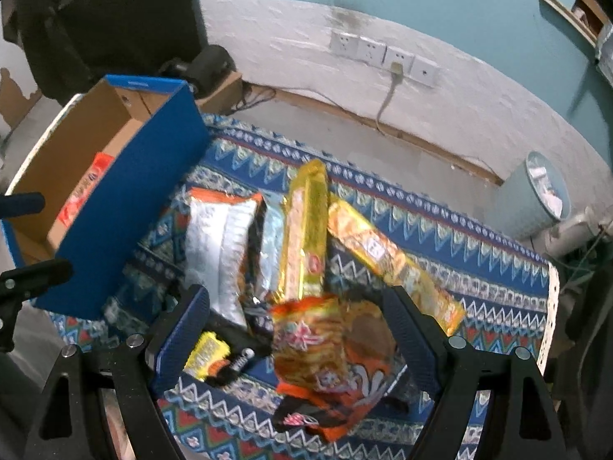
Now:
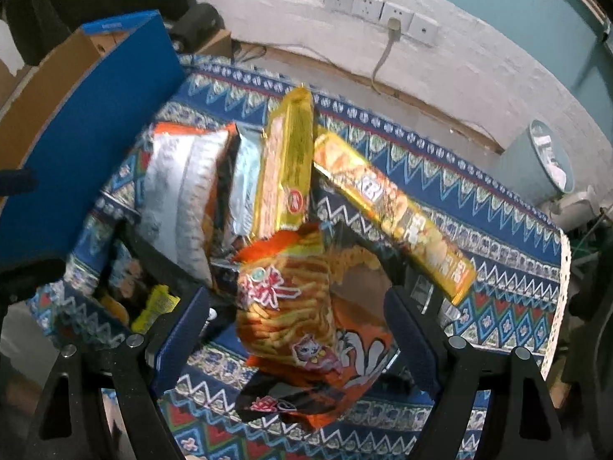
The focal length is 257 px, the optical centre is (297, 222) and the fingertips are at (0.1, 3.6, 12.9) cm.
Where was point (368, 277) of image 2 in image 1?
[372, 322]
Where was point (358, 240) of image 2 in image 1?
[364, 294]
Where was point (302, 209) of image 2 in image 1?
[320, 270]
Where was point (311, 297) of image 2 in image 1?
[329, 342]
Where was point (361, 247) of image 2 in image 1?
[366, 301]
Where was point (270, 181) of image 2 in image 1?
[294, 248]
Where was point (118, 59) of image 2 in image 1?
[154, 129]
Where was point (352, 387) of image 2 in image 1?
[359, 406]
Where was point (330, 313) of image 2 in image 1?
[343, 352]
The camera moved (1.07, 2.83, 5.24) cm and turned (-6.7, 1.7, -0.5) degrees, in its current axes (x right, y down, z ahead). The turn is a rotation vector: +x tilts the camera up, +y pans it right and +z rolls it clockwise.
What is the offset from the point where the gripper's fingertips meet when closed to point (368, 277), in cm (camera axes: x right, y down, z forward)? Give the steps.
In image 1: (372, 322)
Lens distortion: too large to triangulate
Depth ≈ 16.9 cm
Right of the camera ≈ 4.9 cm
Down from the camera ≈ 3.8 cm
From the fingertips = (right, down, depth) − fingertips = (4.9, 3.8, 16.9) − (0.1, 3.6, 12.9) = (4.8, 0.2, 4.0) cm
Between the fingers? no
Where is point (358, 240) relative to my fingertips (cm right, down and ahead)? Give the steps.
In image 1: (364, 294)
Lens distortion: too large to triangulate
Depth ≈ 17.3 cm
Right of the camera = (x − centre x) × depth ÷ focal length = (358 − 297) × 17.3 ÷ 257 = 4.1 cm
Down from the camera = (y − centre y) × depth ÷ focal length = (240 − 222) × 17.3 ÷ 257 = 1.2 cm
From the fingertips = (right, down, depth) − fingertips = (4.1, 1.2, 17.3) − (0.1, 3.6, 12.9) = (4.0, -2.4, 4.4) cm
Between the fingers? no
